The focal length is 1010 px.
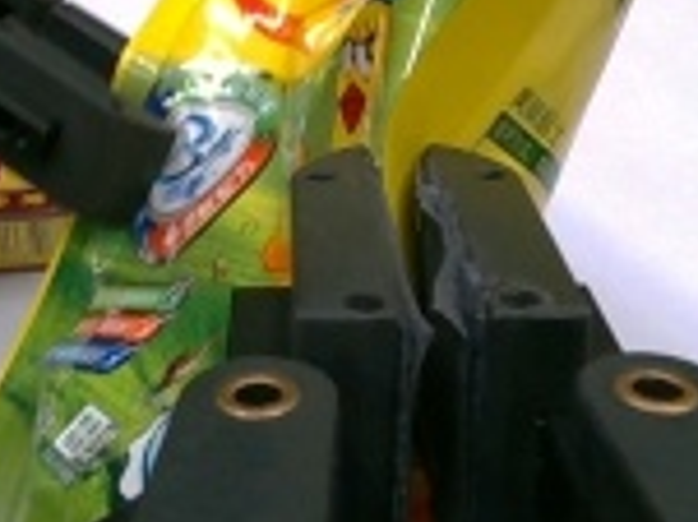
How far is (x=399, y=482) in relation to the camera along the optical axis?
80 mm

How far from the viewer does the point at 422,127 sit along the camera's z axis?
0.123 m

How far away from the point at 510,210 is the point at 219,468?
0.147ft

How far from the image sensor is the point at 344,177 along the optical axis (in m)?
0.102

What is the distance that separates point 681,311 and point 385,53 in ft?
0.704

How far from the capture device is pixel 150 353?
0.166 m

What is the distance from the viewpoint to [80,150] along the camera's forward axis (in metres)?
0.180

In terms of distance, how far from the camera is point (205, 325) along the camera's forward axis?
0.541 feet

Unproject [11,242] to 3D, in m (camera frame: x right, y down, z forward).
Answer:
(-0.099, -0.006, 0.293)

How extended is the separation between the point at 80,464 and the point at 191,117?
0.062m

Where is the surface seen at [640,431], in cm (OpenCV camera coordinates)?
(1.9, 1.1, 6.7)

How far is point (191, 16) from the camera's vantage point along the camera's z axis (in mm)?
186

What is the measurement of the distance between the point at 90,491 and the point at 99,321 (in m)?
0.029

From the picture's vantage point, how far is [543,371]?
7.8 cm

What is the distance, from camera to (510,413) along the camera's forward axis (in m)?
0.079

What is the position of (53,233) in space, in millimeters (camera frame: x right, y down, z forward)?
(-87, -8, 294)

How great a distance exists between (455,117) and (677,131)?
0.289m
